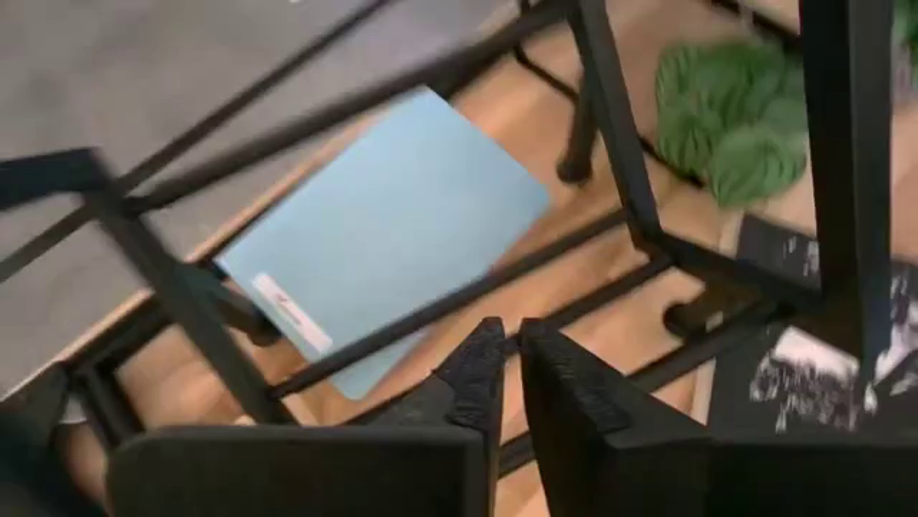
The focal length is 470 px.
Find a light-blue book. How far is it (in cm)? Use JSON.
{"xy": [399, 223], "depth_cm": 37.5}
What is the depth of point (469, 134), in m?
0.403
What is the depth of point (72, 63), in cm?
162.8
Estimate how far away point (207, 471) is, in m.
0.036
